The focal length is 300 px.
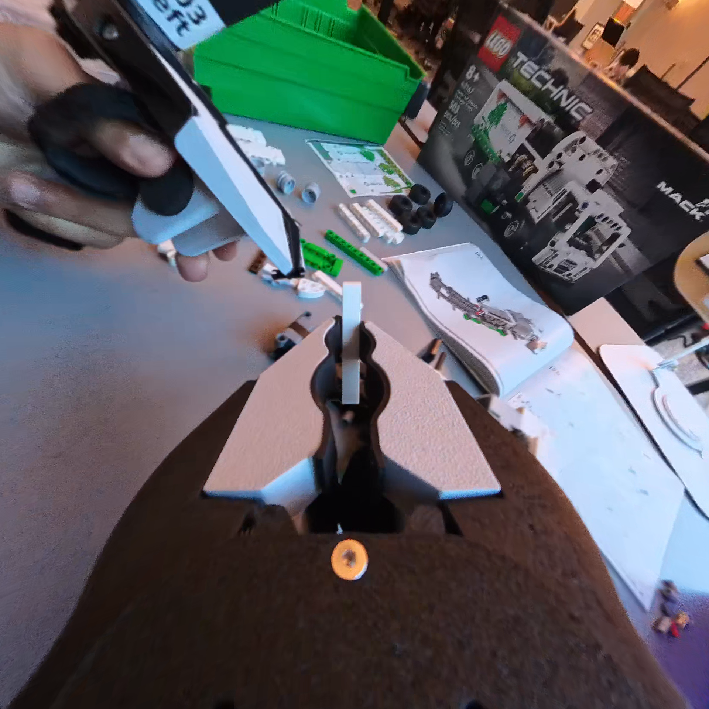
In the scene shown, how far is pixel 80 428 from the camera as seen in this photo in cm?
16.2

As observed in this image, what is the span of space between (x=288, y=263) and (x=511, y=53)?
1.519 feet

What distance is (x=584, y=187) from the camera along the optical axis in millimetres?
365

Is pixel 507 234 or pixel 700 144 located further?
pixel 700 144

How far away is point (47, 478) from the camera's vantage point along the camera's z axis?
0.147 metres

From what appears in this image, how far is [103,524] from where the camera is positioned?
0.147 meters

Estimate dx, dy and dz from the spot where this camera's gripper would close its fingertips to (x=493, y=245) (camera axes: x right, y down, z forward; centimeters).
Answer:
(21.5, -15.3, 30.5)

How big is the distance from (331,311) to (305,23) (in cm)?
51.8

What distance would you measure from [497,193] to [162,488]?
52.1 centimetres

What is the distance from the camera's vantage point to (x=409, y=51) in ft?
12.448

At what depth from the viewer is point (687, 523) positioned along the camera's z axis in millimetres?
304

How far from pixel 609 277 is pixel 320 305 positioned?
0.378m

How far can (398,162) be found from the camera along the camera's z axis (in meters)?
0.480

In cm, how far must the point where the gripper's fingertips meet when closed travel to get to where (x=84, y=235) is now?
15.1

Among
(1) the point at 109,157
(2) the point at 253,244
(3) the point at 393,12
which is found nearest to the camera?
(1) the point at 109,157

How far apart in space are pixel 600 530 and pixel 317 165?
0.492 metres

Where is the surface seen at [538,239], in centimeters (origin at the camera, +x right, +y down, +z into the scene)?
(25.9, -16.3, 41.9)

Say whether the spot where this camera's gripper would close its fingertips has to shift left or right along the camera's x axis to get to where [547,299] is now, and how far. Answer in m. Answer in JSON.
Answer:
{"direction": "right", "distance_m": 0.283}

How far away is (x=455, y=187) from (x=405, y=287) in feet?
0.875

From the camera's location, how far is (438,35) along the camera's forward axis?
375.1 centimetres

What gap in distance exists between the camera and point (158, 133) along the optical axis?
0.122m

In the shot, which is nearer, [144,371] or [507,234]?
[144,371]

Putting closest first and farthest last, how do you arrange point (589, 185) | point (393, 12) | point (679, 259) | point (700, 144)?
point (679, 259) < point (589, 185) < point (700, 144) < point (393, 12)

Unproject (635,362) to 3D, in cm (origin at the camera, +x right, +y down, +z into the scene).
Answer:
(40.4, 1.1, 42.8)

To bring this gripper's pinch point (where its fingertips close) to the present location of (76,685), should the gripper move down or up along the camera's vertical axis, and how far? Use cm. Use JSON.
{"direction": "down", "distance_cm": 5.7}

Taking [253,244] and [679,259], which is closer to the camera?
[253,244]

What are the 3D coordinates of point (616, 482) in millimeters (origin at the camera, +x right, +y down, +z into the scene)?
(256, 126, 292)
